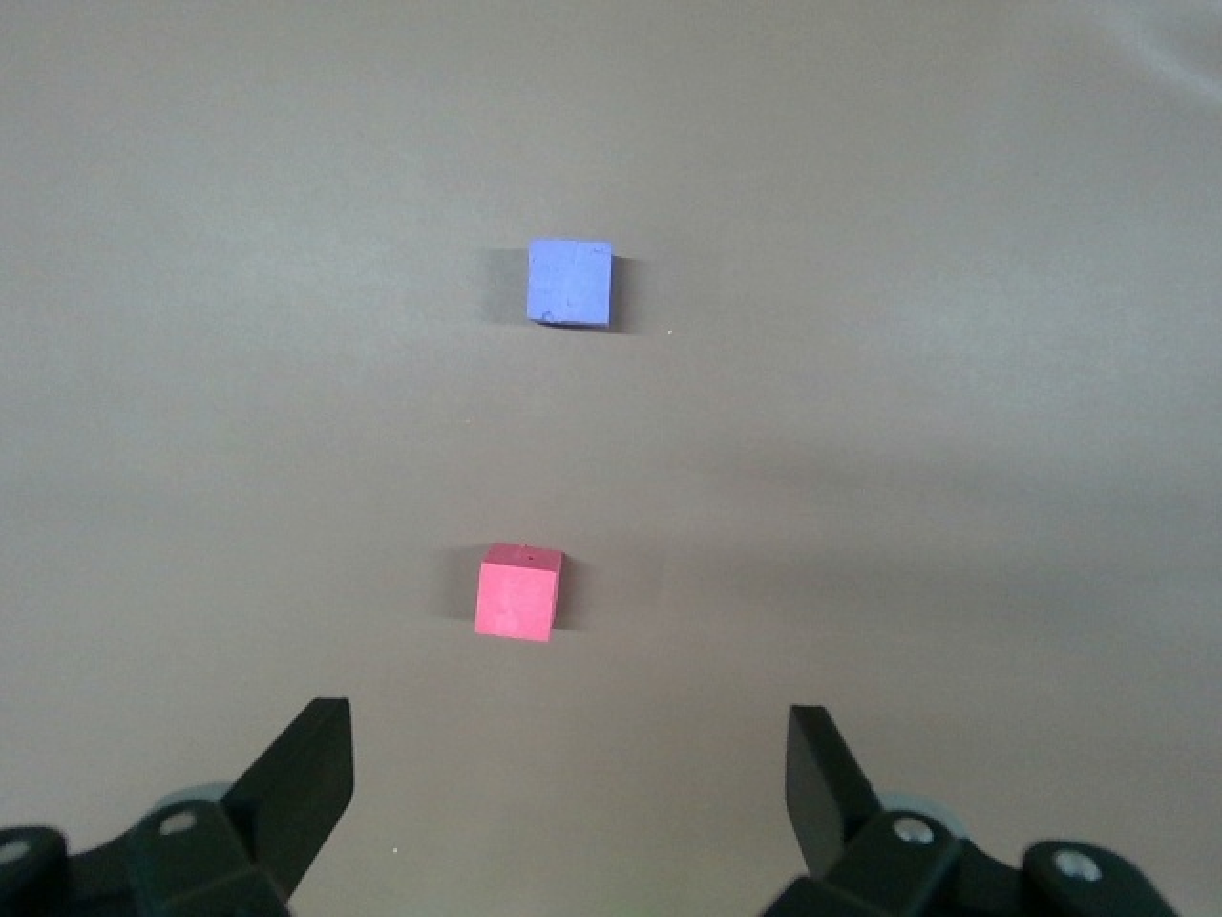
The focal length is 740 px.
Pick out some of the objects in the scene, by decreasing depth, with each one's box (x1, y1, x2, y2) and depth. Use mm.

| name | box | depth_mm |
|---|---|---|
| pink cube | [475, 543, 563, 642] | 584 |
| blue cube | [527, 239, 613, 327] | 547 |

